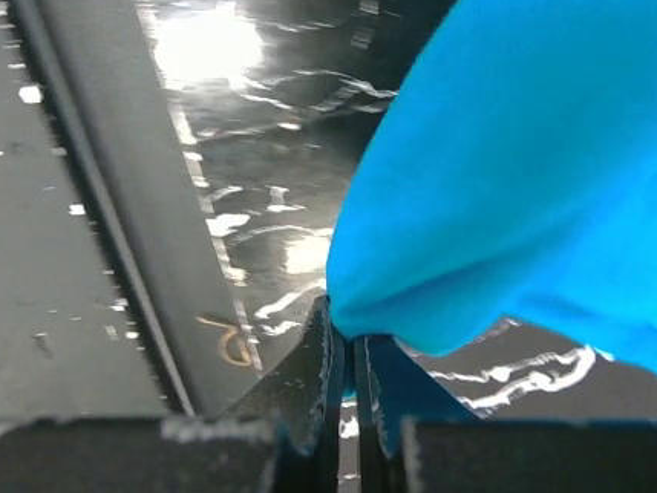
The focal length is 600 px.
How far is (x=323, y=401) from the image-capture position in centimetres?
8.3

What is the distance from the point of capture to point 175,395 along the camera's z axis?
0.267 m

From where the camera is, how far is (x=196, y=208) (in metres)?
0.226

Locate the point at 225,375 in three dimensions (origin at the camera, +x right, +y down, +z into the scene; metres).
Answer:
(-0.044, 0.056, 0.262)

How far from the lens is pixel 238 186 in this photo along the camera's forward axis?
22.1 cm

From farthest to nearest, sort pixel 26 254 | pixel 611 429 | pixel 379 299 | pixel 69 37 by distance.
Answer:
pixel 26 254, pixel 69 37, pixel 379 299, pixel 611 429

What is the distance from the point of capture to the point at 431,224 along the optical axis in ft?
0.442

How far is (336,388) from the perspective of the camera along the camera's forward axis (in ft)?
0.289

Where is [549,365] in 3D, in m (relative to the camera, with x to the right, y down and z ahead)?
(0.098, 0.052, 0.261)

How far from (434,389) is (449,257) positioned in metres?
0.056

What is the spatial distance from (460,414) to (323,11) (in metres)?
0.153

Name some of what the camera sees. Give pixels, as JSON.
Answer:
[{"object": "cloth", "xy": [627, 133]}]

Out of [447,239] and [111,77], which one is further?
[111,77]

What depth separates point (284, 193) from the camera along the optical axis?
8.77 inches

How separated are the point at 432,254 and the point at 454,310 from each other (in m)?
0.017

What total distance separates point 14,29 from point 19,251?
0.265ft

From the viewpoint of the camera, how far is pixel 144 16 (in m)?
0.194

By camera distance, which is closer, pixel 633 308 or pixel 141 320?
pixel 633 308
